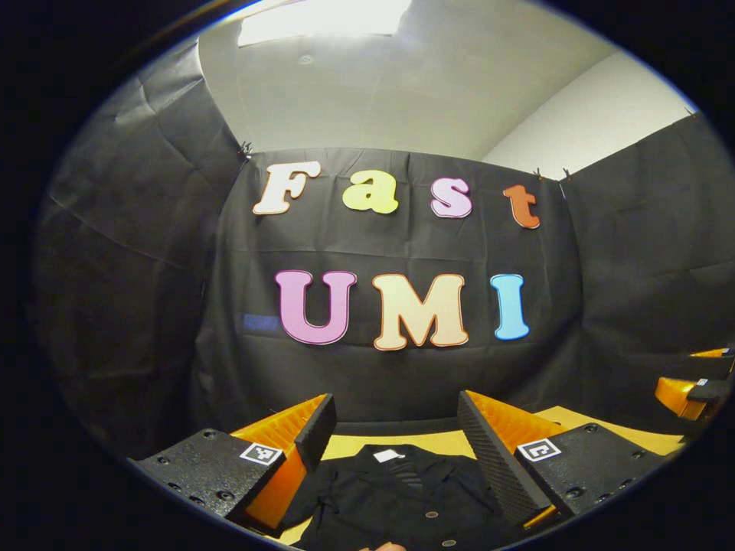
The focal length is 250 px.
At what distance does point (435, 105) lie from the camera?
5.297ft

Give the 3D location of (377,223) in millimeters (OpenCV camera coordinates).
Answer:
(37, -226, 912)

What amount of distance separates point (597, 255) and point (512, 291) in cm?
53.9

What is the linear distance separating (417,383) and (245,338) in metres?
0.653

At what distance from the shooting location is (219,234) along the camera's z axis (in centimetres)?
87.8

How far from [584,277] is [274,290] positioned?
1.379 m

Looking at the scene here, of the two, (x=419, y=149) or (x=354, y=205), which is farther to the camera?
(x=419, y=149)

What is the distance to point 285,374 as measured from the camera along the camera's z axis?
771mm

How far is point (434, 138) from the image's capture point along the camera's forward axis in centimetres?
207.9

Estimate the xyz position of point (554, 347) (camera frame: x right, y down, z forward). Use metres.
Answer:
(0.805, 0.363, 0.781)

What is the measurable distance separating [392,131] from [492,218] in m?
1.798

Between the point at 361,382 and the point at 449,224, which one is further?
the point at 449,224

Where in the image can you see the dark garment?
(403, 497)

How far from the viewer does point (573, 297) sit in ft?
2.670

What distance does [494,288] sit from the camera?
85.0 cm

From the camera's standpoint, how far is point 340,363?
0.780m

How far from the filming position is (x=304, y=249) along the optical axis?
34.65 inches

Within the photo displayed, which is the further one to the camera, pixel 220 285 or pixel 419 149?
pixel 419 149
